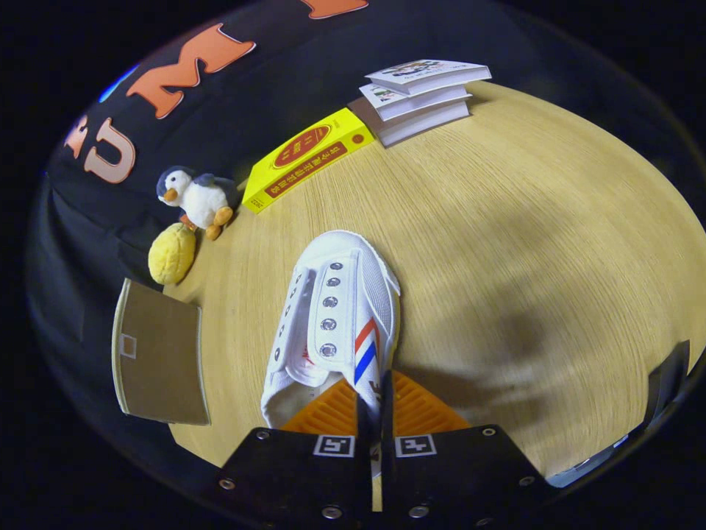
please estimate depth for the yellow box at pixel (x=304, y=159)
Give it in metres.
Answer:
Approx. 0.358 metres
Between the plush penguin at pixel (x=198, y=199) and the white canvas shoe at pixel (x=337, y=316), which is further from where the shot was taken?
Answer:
The plush penguin
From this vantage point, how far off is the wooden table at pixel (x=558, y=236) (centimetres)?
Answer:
Approx. 14.3 centimetres
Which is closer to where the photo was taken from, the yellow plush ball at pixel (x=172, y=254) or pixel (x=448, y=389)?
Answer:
Pixel (x=448, y=389)
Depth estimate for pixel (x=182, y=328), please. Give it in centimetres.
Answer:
Approx. 32.7 centimetres
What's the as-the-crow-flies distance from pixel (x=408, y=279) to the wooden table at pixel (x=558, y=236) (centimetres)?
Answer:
Approx. 13.9 centimetres
